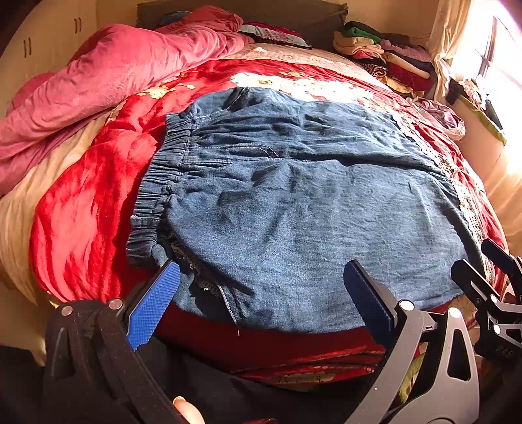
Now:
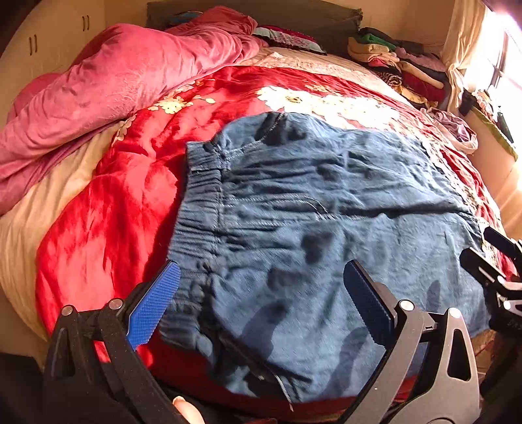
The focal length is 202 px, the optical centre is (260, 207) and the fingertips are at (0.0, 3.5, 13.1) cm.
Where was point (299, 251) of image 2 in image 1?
[248, 182]
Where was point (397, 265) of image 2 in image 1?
[350, 200]
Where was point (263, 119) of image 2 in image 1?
[229, 93]
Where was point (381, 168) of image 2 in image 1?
[338, 128]
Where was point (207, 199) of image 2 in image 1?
[176, 147]
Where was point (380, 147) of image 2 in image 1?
[341, 114]
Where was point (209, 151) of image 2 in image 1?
[183, 118]
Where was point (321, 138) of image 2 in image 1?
[278, 103]
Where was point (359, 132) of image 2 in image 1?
[320, 102]
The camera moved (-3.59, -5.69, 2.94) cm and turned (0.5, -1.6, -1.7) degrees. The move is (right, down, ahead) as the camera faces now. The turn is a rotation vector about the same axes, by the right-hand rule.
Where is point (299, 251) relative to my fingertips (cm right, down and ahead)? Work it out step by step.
In image 1: (248, 182)
Lens distortion: small
Corrected for the turn = (248, 182) rotated by (-0.5, 1.6, 1.7) degrees = (254, 184)
Parallax in y = 184 - 251 = -67 px
Pixels from centre = 184 - 207 = -23 px
Depth = (focal length * move down - pixels from centre * move ahead) / parallax = (202 * (-5.69) - (-23) * 2.94) / (-67) = (-1149.38 - (-67.62)) / (-67) = -1081.76 / (-67) = 16.1 cm
Right of the camera = (x - centre x) * depth / focal length = (299 - 260) * 16.1 / 202 = 3.1 cm
Down from the camera = (y - centre y) * depth / focal length = (251 - 207) * 16.1 / 202 = 3.5 cm
From the fingertips = (right, down, depth) - fingertips = (3.1, 3.5, 16.1) - (0.0, 3.5, 13.1) = (3.1, 0.0, 3.0) cm
Would the fingertips close on that exact spot? no
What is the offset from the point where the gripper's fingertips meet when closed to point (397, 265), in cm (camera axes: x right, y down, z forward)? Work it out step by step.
In image 1: (350, 200)
Lens distortion: too large to triangulate
Depth by eye ≈ 15.3 cm
Right of the camera ≈ 13.1 cm
Down from the camera ≈ 5.5 cm
From the fingertips = (right, down, depth) - fingertips = (13.1, 5.5, 15.3) - (0.0, 3.5, 13.1) = (13.1, 2.0, 2.2) cm
Would the fingertips close on that exact spot? no
